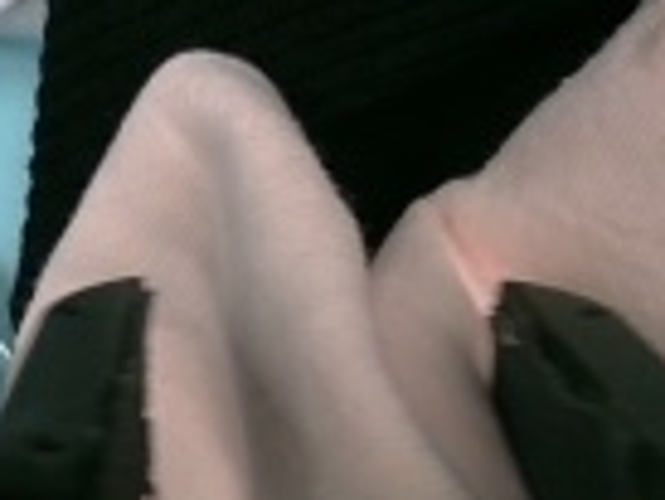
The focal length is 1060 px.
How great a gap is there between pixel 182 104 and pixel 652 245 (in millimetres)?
44

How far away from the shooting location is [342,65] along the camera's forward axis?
0.408 feet

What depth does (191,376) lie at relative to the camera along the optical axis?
0.093 meters

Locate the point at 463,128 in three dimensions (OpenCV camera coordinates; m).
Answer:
(0.015, -0.014, 0.128)

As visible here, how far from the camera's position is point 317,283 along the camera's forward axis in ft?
0.296

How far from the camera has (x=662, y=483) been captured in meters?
0.069

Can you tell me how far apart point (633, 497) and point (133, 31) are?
0.079m

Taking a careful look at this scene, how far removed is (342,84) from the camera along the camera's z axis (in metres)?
0.125

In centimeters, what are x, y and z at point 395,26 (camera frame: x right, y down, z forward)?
(0.7, -2.6, 12.5)

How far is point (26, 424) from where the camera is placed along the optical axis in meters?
0.073

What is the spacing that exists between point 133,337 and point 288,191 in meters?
0.019

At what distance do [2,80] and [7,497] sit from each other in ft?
0.290

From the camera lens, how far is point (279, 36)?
0.124 meters

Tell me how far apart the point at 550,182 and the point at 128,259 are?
0.131 feet

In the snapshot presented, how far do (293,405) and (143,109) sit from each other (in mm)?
31

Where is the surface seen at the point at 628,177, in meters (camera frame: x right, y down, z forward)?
(0.026, -0.006, 0.098)

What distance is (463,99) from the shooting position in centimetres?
12.8

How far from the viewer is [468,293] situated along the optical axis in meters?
0.100
